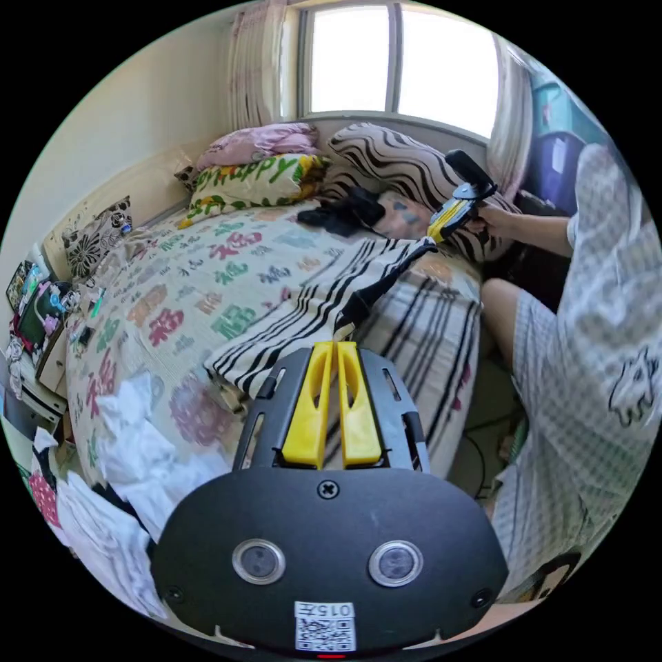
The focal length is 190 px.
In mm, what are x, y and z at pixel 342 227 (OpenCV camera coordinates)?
(29, -428, 670)

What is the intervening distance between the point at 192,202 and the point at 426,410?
67.34 inches

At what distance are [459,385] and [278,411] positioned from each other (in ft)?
1.308

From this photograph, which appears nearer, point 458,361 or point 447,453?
point 447,453

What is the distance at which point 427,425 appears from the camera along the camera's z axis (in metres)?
0.298

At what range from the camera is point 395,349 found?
1.245 feet

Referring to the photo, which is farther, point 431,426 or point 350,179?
point 350,179

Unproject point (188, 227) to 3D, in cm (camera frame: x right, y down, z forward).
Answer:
(-83.6, -63.5, 80.5)

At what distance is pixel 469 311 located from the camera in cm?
44.8

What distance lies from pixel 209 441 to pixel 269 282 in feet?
1.313

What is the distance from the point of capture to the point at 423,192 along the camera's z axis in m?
0.566

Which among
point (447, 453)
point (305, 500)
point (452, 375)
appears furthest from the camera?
point (452, 375)

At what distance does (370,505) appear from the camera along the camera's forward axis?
41mm

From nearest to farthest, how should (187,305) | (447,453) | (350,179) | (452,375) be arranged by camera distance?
1. (447,453)
2. (452,375)
3. (187,305)
4. (350,179)

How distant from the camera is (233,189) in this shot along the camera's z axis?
848 mm

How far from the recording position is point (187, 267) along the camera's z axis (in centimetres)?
56.2

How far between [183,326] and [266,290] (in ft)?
0.805

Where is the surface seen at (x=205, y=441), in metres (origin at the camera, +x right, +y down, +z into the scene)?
(-0.230, 0.183, 0.271)

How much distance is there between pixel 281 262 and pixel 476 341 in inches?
23.39

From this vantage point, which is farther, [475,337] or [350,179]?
[350,179]

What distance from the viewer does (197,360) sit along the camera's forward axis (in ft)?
1.182

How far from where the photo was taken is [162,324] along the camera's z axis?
1.370 feet

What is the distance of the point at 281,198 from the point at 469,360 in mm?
1092
